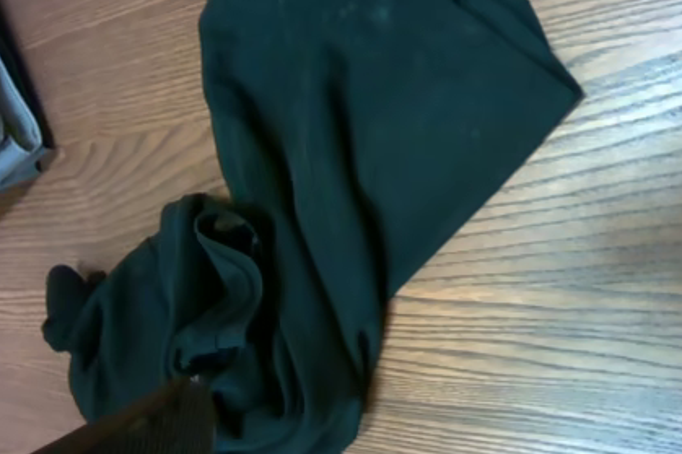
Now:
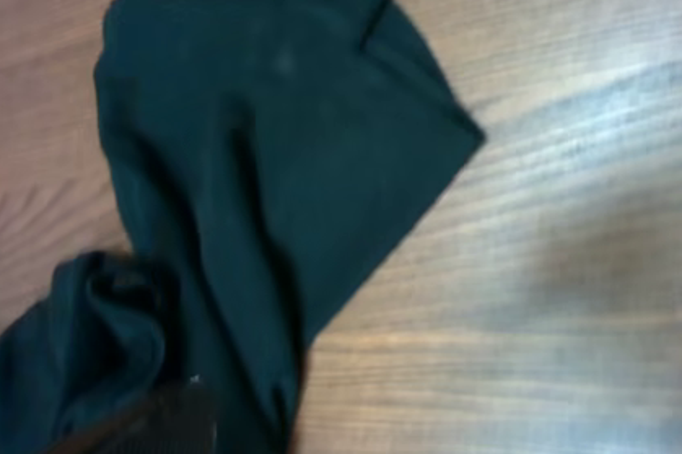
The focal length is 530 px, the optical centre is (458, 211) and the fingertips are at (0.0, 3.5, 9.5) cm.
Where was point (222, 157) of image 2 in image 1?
[316, 107]
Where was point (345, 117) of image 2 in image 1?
[439, 70]
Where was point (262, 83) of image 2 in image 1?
[358, 35]
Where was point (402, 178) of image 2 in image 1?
[495, 131]
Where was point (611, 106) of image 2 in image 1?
out of view
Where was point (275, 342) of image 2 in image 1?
[362, 290]
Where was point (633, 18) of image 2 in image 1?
out of view
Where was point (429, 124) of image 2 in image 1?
[524, 77]
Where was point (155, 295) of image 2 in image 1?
[252, 237]
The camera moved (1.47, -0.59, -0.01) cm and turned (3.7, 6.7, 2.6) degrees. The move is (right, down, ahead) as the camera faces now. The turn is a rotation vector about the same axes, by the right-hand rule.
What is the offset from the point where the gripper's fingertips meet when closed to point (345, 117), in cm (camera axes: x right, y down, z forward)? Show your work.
In image 1: (439, 70)
Lens distortion: small
Without the rotation = (439, 70) rotated by (-3.7, -6.7, -2.6) degrees = (372, 107)
Disparity in x = 372 − 345 = 27 px
Pixels from centre = 372 − 458 = -86 px
Depth = (focal length × move right − pixels from centre × move ahead) / disparity = (530 × 1.47 − (-86) × (-0.01)) / 27 = (779.1 − 0.86) / 27 = 778.24 / 27 = 28.8 cm
Right of the camera = (x − centre x) × depth / focal length = (345 − 458) × 28.8 / 530 = -6.1 cm
Down from the camera = (y − centre y) × depth / focal length = (117 − 211) × 28.8 / 530 = -5.1 cm
Offset = (right, down, depth) − fingertips = (-6.1, -5.1, 28.8) − (0.0, 3.5, 9.5) = (-6.1, -8.6, 19.3) cm
If I closed now, would that point be between the fingertips? no
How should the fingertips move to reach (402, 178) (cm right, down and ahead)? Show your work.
In image 1: (495, 131)
Lens distortion: small
Without the rotation = (495, 131) rotated by (-3.7, -6.7, -2.6) degrees = (430, 166)
Disparity in x = 430 − 402 = 28 px
Pixels from centre = 430 − 458 = -28 px
Depth = (focal length × move right − pixels from centre × move ahead) / disparity = (530 × 1.47 − (-28) × (-0.01)) / 28 = (779.1 − 0.28) / 28 = 778.82 / 28 = 27.8 cm
Right of the camera = (x − centre x) × depth / focal length = (402 − 458) × 27.8 / 530 = -2.9 cm
Down from the camera = (y − centre y) × depth / focal length = (178 − 211) × 27.8 / 530 = -1.7 cm
Offset = (right, down, depth) − fingertips = (-2.9, -1.7, 27.8) − (0.0, 3.5, 9.5) = (-2.9, -5.2, 18.3) cm
If I closed now, would that point be between the fingertips? no
